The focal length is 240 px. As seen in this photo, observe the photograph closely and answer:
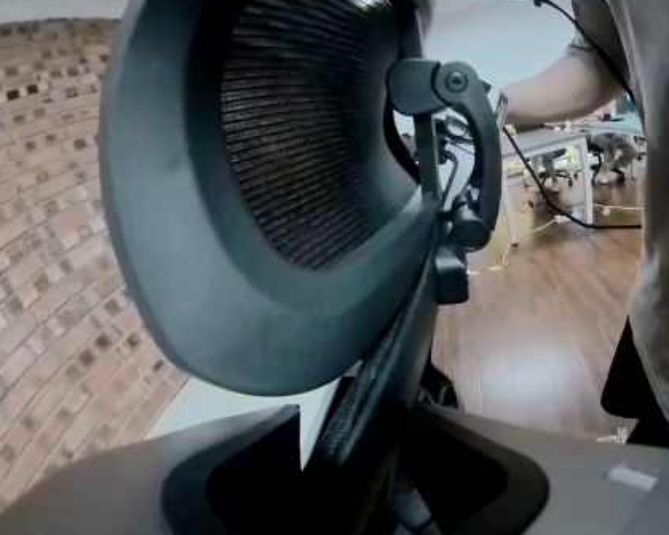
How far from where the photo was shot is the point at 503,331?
3.570ft

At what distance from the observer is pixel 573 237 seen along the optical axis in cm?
133.7

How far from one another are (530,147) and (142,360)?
9.375ft

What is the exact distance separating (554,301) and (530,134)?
183.3 cm

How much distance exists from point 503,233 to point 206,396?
7.705 ft

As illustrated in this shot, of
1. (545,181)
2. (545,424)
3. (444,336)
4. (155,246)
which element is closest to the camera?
(155,246)

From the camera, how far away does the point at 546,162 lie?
192.9 centimetres

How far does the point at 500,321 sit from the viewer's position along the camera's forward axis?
3.768 feet

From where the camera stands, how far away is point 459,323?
4.298ft

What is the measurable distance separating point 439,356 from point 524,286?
0.728 meters

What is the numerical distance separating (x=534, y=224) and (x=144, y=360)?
2700 mm

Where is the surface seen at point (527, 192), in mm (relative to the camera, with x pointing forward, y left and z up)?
(2300, -2250, 935)

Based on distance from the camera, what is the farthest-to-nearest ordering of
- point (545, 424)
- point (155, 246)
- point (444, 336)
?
point (444, 336) > point (545, 424) > point (155, 246)

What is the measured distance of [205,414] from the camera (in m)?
0.538

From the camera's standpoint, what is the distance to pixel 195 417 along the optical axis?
540mm

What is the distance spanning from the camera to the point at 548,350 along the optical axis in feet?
2.788

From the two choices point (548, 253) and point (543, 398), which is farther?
point (548, 253)

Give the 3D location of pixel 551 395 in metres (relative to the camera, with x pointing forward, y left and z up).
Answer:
(0.685, -0.890, -0.515)

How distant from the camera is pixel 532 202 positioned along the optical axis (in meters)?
2.073

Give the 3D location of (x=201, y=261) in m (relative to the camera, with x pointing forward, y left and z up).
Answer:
(0.067, 0.039, 0.002)

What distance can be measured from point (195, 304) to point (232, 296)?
0.012m

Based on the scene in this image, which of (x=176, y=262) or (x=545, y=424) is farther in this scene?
(x=545, y=424)
